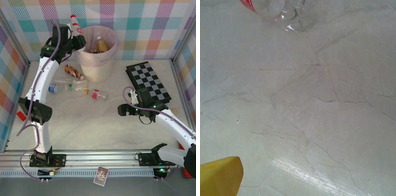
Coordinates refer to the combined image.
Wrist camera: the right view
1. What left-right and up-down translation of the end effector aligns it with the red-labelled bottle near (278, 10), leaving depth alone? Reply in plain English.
55 mm left and 84 mm up should do it.
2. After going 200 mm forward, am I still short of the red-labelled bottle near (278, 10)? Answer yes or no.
no
